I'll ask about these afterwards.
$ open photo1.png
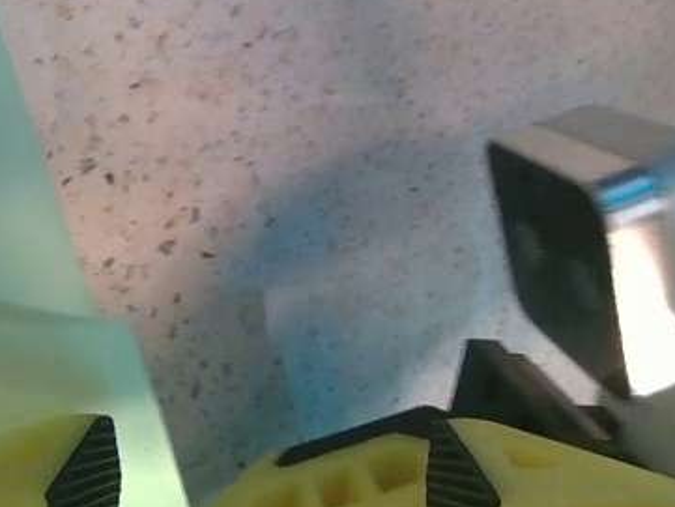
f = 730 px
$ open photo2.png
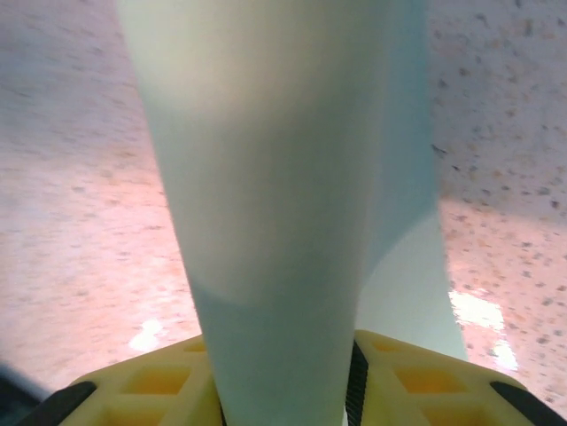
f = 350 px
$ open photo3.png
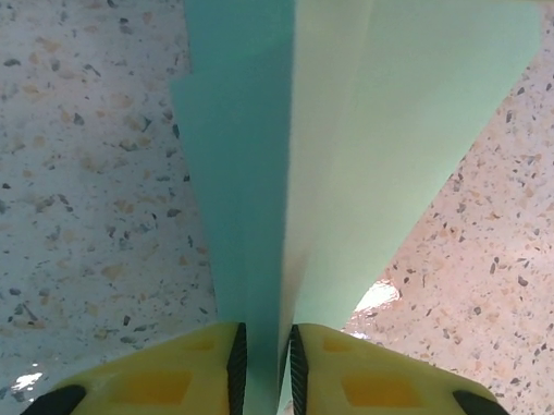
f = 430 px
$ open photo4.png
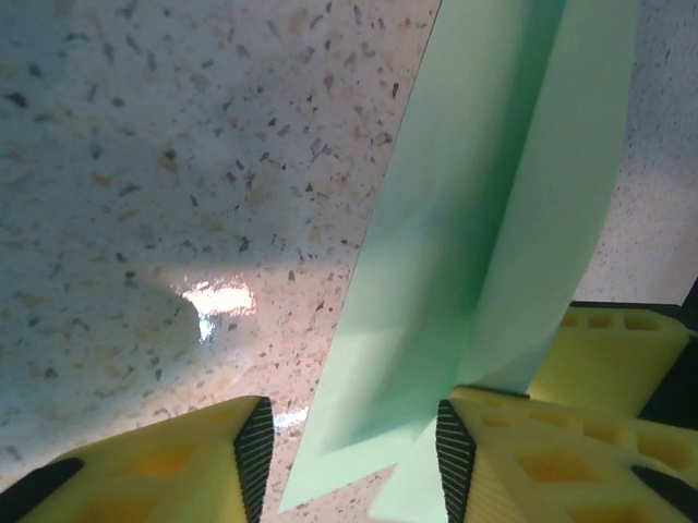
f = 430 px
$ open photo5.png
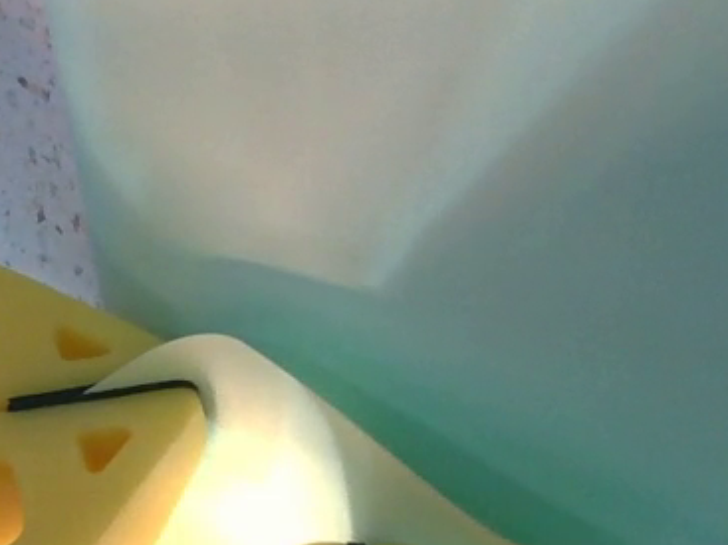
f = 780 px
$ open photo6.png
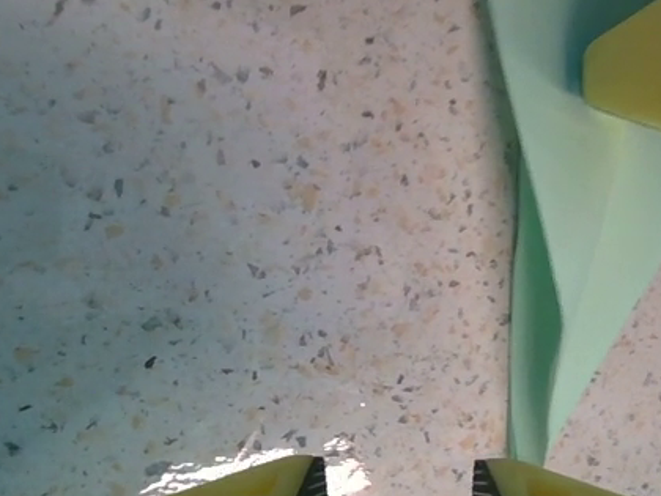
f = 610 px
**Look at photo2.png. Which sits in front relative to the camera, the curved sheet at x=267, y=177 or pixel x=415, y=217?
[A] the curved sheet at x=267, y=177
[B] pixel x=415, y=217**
[A] the curved sheet at x=267, y=177

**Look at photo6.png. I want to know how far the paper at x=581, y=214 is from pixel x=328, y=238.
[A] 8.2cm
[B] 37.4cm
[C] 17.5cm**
[A] 8.2cm

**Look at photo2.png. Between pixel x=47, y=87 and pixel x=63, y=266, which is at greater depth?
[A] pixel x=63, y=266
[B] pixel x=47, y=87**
[A] pixel x=63, y=266

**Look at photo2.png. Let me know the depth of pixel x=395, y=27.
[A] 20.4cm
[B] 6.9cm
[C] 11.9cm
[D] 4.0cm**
[C] 11.9cm

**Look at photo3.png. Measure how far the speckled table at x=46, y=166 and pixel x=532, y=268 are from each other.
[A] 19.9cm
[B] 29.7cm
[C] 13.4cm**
[C] 13.4cm

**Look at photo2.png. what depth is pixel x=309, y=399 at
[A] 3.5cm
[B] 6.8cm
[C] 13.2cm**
[B] 6.8cm

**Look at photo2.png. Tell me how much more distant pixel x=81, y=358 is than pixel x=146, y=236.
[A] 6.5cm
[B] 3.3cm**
[A] 6.5cm

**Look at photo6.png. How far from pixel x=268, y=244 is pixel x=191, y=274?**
1.6cm

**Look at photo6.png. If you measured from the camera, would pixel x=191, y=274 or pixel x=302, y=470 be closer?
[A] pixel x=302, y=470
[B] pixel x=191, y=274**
[A] pixel x=302, y=470

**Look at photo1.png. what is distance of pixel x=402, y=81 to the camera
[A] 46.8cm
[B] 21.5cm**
[B] 21.5cm

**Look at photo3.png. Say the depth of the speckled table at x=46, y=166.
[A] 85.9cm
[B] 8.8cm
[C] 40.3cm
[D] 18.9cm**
[B] 8.8cm

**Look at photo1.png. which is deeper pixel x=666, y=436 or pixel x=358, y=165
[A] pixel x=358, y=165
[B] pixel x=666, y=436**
[A] pixel x=358, y=165

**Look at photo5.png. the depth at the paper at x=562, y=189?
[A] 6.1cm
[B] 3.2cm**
[A] 6.1cm

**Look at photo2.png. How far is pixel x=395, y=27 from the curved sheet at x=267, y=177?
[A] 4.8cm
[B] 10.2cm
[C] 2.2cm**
[B] 10.2cm

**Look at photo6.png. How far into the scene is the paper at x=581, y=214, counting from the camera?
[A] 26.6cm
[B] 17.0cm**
[B] 17.0cm

